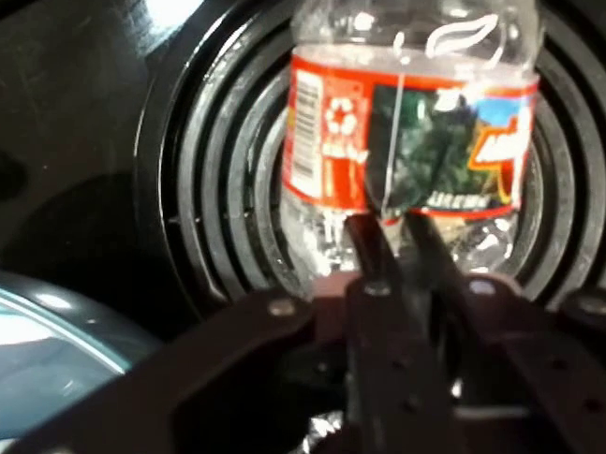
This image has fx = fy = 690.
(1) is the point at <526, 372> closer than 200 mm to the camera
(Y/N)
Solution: Y
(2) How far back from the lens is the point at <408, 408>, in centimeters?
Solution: 9.0 cm
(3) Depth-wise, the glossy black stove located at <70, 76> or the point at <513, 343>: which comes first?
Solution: The point at <513, 343>
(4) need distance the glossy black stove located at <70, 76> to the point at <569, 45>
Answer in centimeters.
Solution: 21.7 cm
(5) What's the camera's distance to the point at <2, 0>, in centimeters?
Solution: 30.8 cm
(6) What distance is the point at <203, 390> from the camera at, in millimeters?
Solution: 101 mm
